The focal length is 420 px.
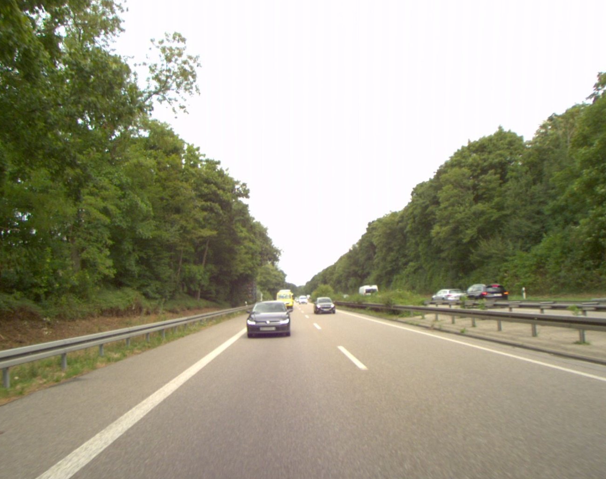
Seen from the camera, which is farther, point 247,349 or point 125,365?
point 247,349

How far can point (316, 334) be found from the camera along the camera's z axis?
17.5 meters

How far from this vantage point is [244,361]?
10.8m

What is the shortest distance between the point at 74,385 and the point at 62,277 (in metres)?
9.97

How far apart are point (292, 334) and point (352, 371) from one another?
31.1 feet

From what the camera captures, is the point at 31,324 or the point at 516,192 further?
the point at 516,192

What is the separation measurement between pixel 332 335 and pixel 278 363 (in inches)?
285

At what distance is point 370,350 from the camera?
12.0m

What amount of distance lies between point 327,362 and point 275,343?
5.03 m

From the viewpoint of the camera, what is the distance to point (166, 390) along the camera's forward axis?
7348 mm

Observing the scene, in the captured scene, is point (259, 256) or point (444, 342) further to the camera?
point (259, 256)

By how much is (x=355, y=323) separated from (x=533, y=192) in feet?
119

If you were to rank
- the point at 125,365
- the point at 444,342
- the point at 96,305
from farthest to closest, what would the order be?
the point at 96,305, the point at 444,342, the point at 125,365

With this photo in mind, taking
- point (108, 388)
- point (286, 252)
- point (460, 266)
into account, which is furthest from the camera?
point (286, 252)

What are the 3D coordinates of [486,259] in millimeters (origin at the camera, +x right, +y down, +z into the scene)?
(21356, 2686, 51131)

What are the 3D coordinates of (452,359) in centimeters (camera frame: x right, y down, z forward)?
(360, 294, 1019)

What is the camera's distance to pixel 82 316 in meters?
17.5

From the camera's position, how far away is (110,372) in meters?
9.46

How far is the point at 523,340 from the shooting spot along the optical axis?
492 inches

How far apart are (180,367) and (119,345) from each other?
503 cm

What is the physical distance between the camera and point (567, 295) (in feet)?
118

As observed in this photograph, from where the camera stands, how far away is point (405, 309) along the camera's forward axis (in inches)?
950

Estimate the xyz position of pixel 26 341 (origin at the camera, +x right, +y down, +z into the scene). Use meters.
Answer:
(-8.94, 3.28, 12.83)
